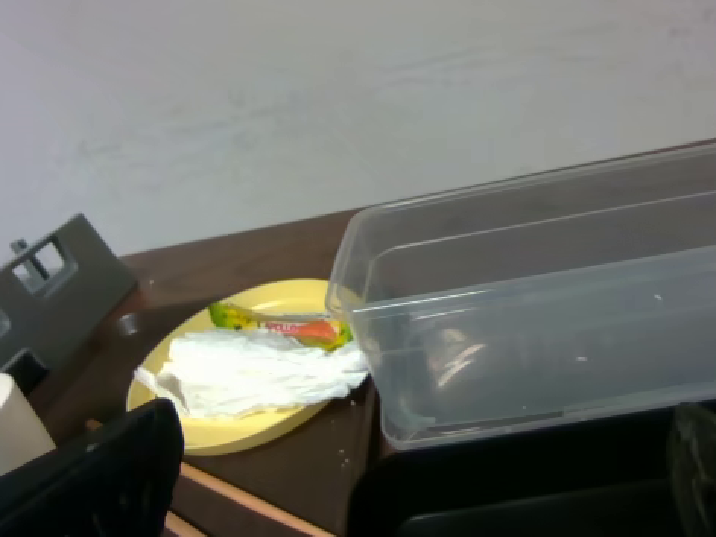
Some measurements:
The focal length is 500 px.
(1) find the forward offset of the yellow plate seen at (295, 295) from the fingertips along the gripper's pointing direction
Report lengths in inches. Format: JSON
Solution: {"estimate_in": 12.9}
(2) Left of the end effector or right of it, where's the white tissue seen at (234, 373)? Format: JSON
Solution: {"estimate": "left"}
